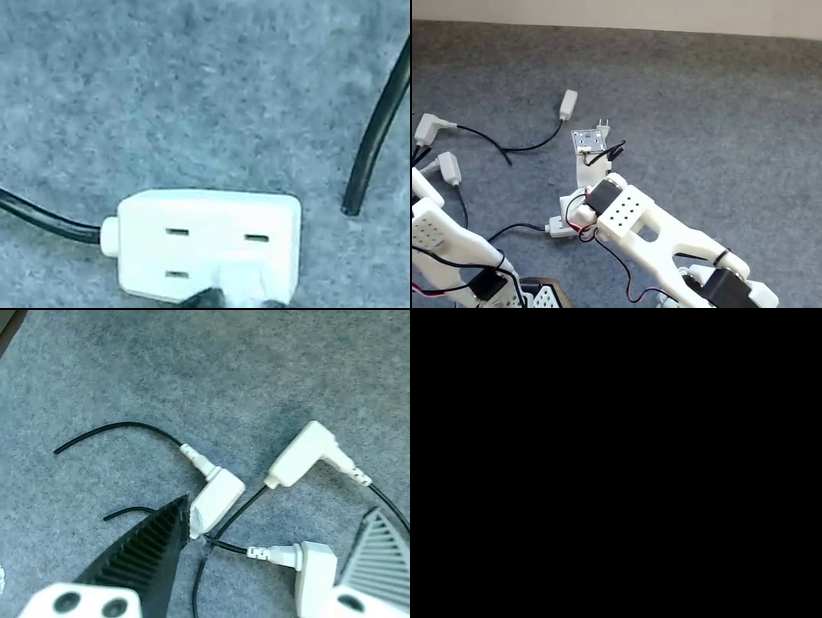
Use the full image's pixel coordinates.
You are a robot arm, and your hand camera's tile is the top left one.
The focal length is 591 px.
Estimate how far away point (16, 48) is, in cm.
17.3
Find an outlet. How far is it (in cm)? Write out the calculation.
Location: (207, 238)
Edge pixels: (100, 245), (299, 247)
Size in the image = sqrt((299 - 100)^2 + (247 - 245)^2) = 199 px
True size ≈ 5.8 cm
Distance from the camera = focal length * true size / size in the image = 591 * 5.8 / 199 = 17.2 cm
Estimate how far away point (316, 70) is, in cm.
16.1
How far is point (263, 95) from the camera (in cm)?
16.5
